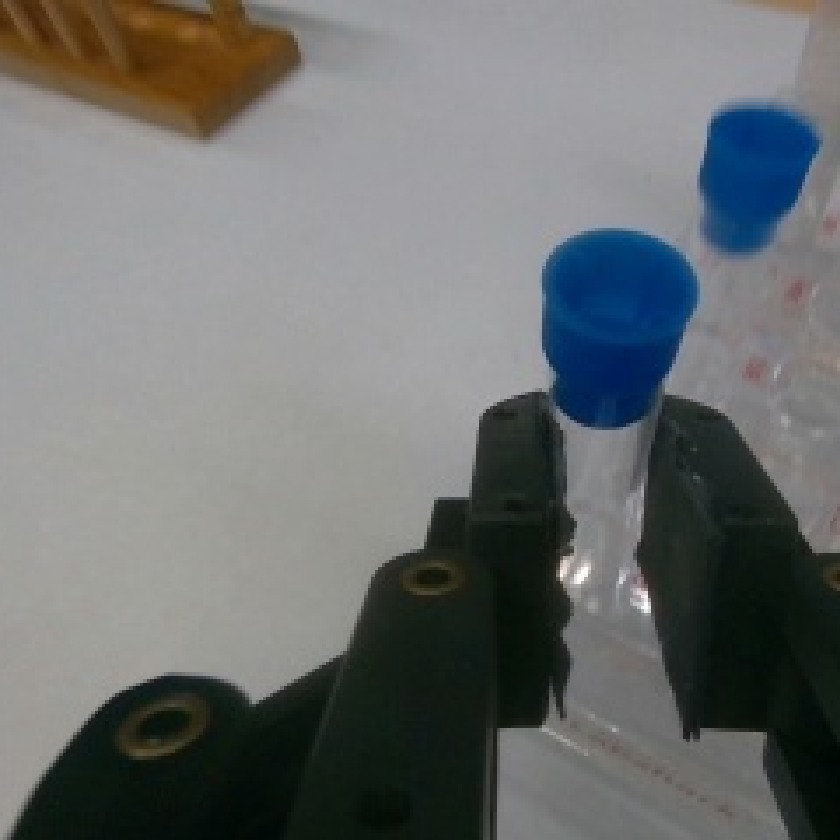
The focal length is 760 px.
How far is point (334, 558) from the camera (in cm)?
20.6
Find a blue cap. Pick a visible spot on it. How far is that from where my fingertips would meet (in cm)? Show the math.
Where the fingertips would meet: at (583, 477), depth ≈ 11.2 cm
Blue cap: at (621, 278), depth ≈ 7.1 cm
Forward = object depth − fingertip depth = 7.1 − 11.2 = -4.1 cm
Right of the fingertips ≈ 0.0 cm
Down from the fingertips ≈ -2.2 cm
Straight-line distance = √(forward² + right² + down²) = √((-4.1)² + 0.0² + (-2.2)²) = 4.7 cm
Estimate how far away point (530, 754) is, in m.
0.175
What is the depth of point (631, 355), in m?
0.067
